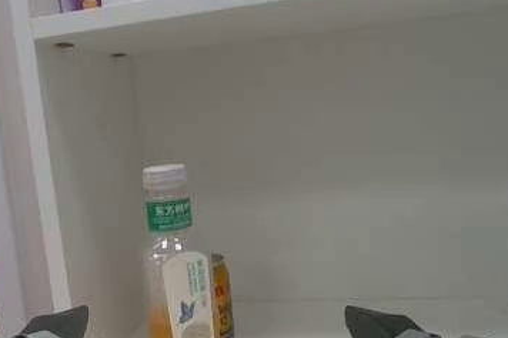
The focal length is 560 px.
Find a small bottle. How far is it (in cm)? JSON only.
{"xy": [181, 308], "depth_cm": 49.9}
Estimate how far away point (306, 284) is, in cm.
70.5
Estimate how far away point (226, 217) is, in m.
0.718
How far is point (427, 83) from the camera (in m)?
0.634
